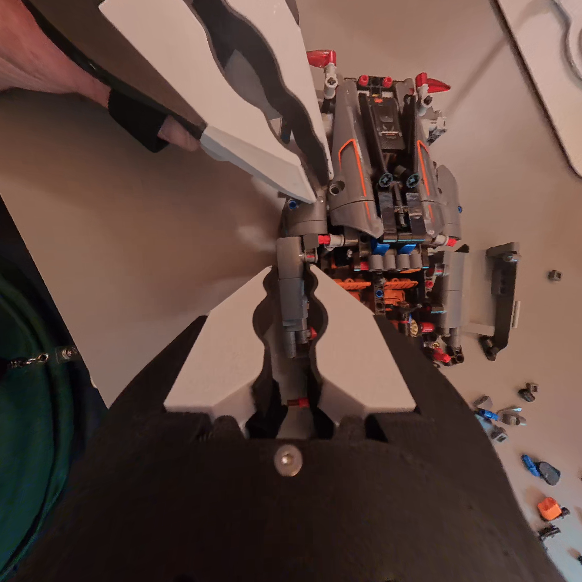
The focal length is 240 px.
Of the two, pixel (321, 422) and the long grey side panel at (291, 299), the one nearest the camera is the long grey side panel at (291, 299).
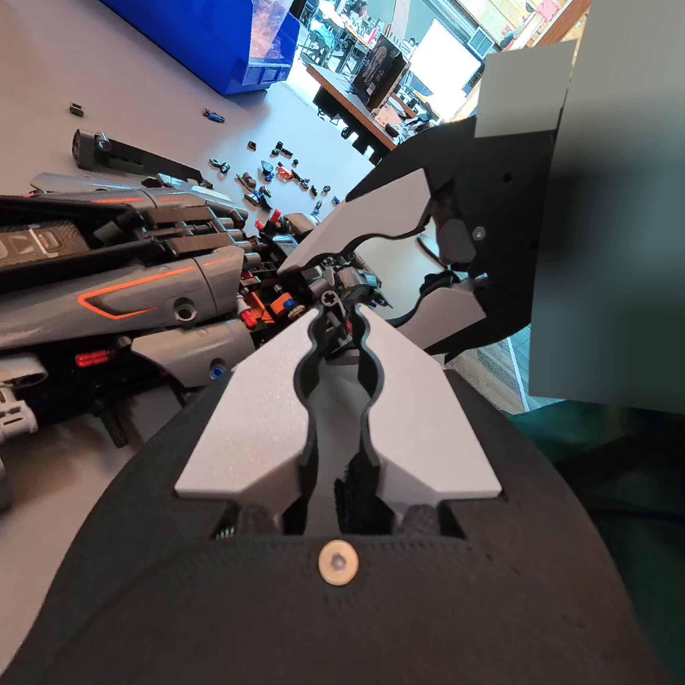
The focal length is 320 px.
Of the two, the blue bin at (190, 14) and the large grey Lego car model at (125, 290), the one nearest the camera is the large grey Lego car model.
